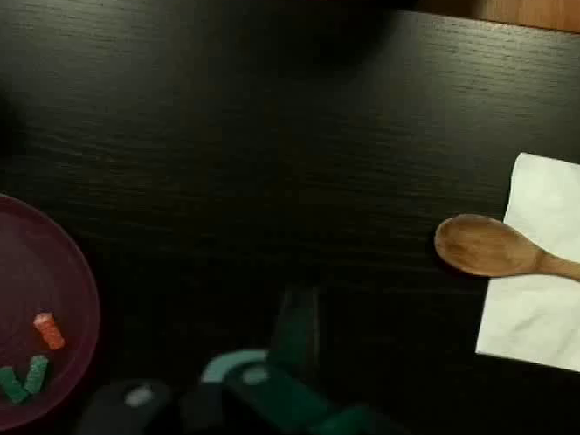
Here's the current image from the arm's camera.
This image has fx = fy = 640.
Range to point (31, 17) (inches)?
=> 20.5 in.
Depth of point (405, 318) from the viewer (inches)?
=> 20.1 in.
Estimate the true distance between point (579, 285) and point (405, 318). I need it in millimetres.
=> 145 mm.
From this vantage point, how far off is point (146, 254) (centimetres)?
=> 52.0 cm.
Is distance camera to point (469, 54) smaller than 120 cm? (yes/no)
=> Yes.
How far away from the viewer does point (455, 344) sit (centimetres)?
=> 50.9 cm.
